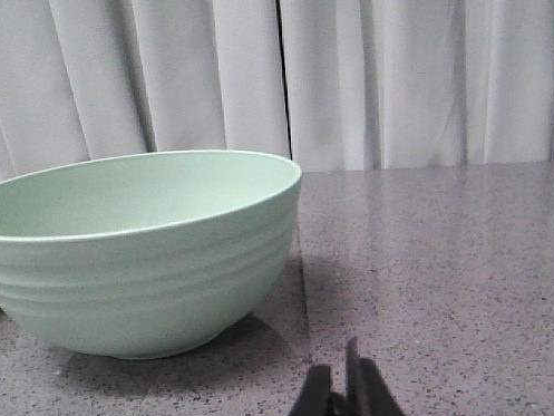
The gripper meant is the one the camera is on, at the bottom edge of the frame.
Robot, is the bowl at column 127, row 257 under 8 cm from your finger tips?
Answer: no
